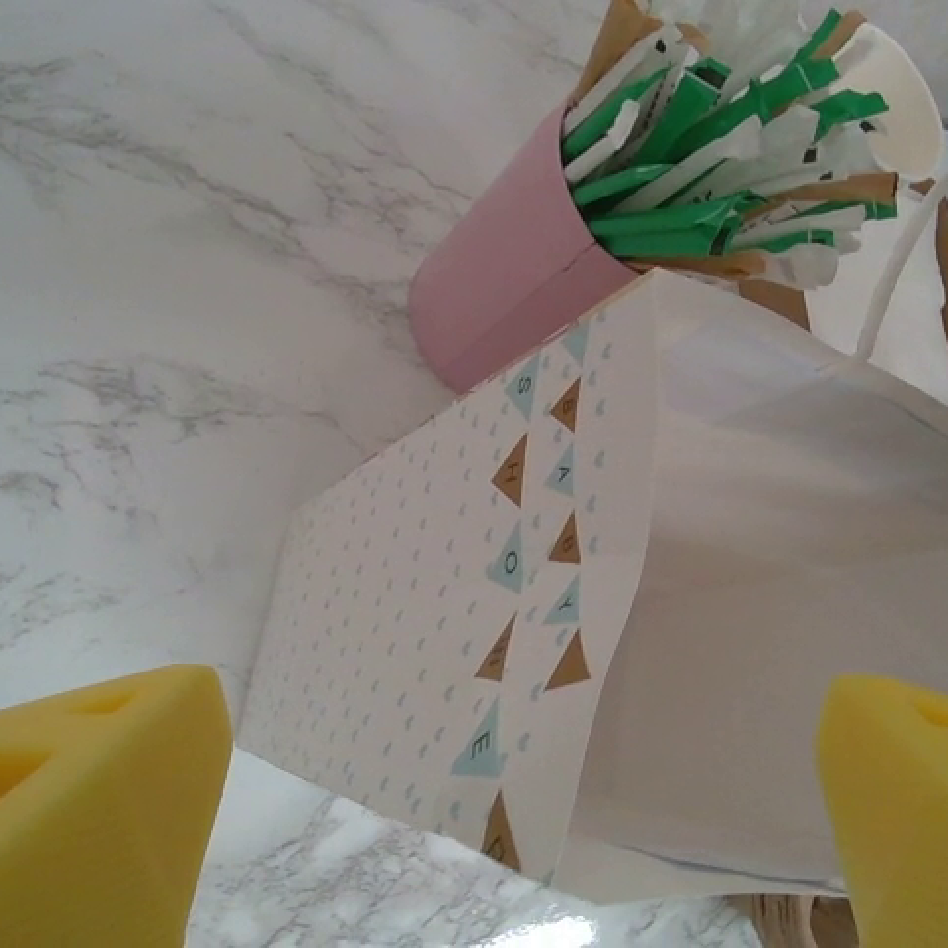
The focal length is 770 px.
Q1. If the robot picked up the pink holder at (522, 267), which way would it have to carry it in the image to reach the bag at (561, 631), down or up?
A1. down

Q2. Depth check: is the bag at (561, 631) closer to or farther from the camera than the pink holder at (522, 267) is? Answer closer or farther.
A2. closer

